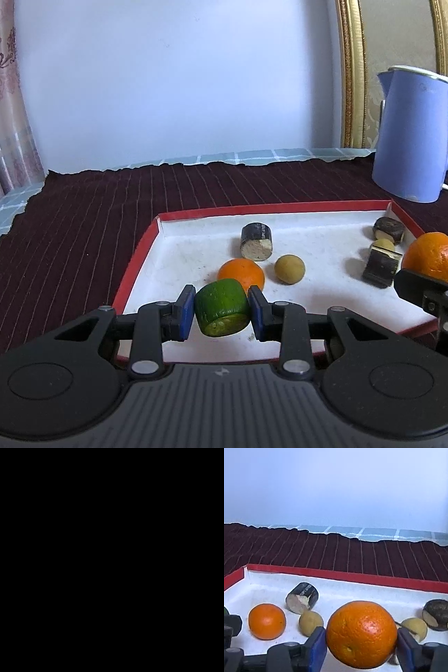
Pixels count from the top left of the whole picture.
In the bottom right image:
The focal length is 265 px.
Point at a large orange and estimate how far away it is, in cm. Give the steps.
Pixel: (360, 635)
Opposite edges: (326, 635), (397, 635)
Span in pixels = 397 − 326 = 71 px
Real span ≈ 3.7 cm
Distance from the camera = focal length × real span / span in pixels = 265 × 3.7 / 71 = 13.8 cm
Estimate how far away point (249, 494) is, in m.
1.054
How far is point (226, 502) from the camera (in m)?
1.110
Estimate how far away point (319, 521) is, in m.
0.999
